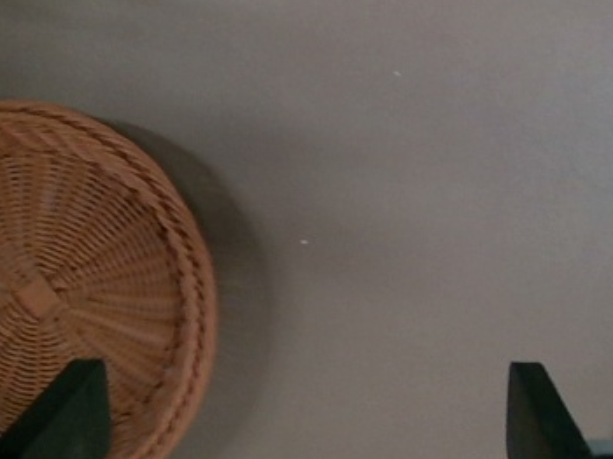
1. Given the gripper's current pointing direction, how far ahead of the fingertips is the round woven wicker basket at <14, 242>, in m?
Looks like 0.336 metres.
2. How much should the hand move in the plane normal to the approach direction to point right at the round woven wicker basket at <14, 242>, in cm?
The in-plane displacement from the gripper axis to the round woven wicker basket at <14, 242> amounts to 24.7 centimetres left and 7.0 centimetres down.
